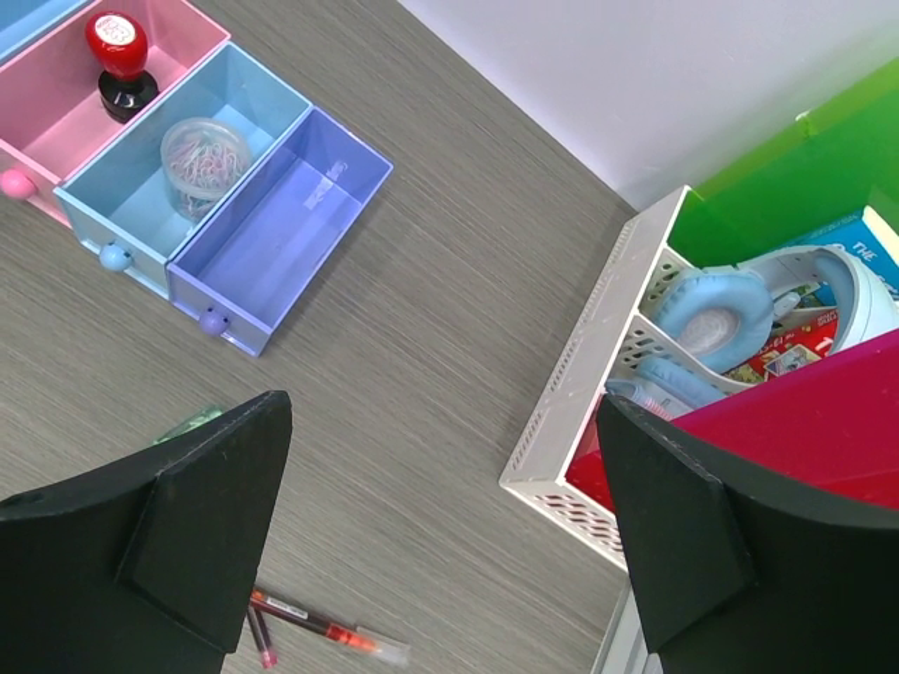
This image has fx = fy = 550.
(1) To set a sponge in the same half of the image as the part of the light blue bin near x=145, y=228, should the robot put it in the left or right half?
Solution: left
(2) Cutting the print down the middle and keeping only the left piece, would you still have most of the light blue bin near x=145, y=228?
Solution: yes
